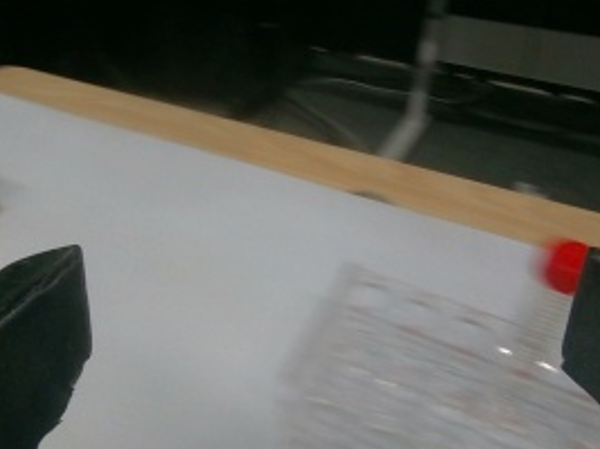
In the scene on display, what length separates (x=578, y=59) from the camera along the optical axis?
148.9 cm

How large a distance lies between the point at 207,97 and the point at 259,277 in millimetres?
1439

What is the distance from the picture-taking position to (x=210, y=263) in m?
0.35

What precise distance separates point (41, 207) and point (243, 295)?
0.20 meters

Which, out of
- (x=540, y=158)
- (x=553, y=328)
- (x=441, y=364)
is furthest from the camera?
(x=540, y=158)

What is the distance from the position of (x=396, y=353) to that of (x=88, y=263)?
0.22m

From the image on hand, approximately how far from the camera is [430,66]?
1629 mm

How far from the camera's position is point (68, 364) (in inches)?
2.97

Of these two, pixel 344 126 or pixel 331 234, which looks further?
pixel 344 126

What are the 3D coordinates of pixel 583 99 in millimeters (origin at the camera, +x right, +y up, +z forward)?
(1094, 482, 1952)

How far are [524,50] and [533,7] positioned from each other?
11.9cm

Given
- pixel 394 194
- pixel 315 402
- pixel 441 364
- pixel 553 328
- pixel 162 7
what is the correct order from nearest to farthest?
pixel 315 402, pixel 441 364, pixel 553 328, pixel 394 194, pixel 162 7

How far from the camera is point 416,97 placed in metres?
1.71

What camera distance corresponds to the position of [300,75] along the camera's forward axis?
6.696ft

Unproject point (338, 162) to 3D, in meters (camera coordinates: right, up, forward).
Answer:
(0.038, 0.061, 0.493)

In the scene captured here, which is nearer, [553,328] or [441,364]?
[441,364]

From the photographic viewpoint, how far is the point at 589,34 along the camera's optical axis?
146.5cm

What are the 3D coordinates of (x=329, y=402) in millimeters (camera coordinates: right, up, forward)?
(16, -98, 266)

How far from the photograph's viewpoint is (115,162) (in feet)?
1.46

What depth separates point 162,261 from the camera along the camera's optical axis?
0.35 meters

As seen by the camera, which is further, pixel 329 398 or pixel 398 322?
pixel 398 322

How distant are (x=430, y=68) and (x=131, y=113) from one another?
4.251 ft

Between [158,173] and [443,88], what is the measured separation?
176.7 cm
